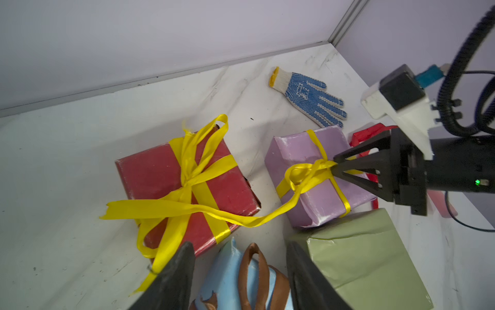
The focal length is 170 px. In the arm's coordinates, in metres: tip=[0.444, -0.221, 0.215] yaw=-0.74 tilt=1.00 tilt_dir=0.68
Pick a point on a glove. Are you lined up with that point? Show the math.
Glove: pixel (301, 88)
Going straight down, the gripper lands at: (216, 255)
Gap right in the image ≈ 0.200 m
Gap up in the image ≈ 0.357 m
Image right, in the arm's axes = (cos(yaw), sin(yaw)) = (cos(-0.74), sin(-0.74)) = (0.738, -0.674)
Image up, in the arm's axes = (-sin(yaw), cos(yaw)) = (0.674, 0.738)
Move = gap right × image right + gap up × image up = 0.200 × (0.738, -0.674) + 0.357 × (0.674, 0.738) = (0.388, 0.129) m
Goal = tip + move = (0.444, -0.221) + (0.388, 0.129) = (0.832, -0.092) m
Distance to move = √(0.388² + 0.129²) = 0.409 m
Lined up (within 0.02 m)? 0.409 ≥ 0.02, so no
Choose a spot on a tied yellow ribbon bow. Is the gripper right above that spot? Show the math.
Tied yellow ribbon bow: pixel (174, 207)
Going straight down, the gripper lands at: (216, 255)
Gap right in the image ≈ -0.053 m
Gap up in the image ≈ 0.042 m
Image right, in the arm's axes = (cos(yaw), sin(yaw)) = (cos(-0.74), sin(-0.74)) = (0.738, -0.674)
Image up, in the arm's axes = (-sin(yaw), cos(yaw)) = (0.674, 0.738)
Move = gap right × image right + gap up × image up = -0.053 × (0.738, -0.674) + 0.042 × (0.674, 0.738) = (-0.011, 0.067) m
Goal = tip + move = (0.444, -0.221) + (-0.011, 0.067) = (0.433, -0.154) m
Distance to move = √((-0.011)² + 0.067²) = 0.068 m
Lined up (within 0.02 m)? 0.068 ≥ 0.02, so no
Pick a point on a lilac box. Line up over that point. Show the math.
Lilac box: pixel (320, 204)
Going straight down, the gripper lands at: (216, 255)
Gap right in the image ≈ 0.141 m
Gap up in the image ≈ 0.059 m
Image right, in the arm's axes = (cos(yaw), sin(yaw)) = (cos(-0.74), sin(-0.74)) = (0.738, -0.674)
Image up, in the arm's axes = (-sin(yaw), cos(yaw)) = (0.674, 0.738)
Move = gap right × image right + gap up × image up = 0.141 × (0.738, -0.674) + 0.059 × (0.674, 0.738) = (0.144, -0.051) m
Goal = tip + move = (0.444, -0.221) + (0.144, -0.051) = (0.588, -0.272) m
Distance to move = √(0.144² + (-0.051)²) = 0.153 m
Lined up before moving (within 0.02 m)? 0.153 ≥ 0.02, so no
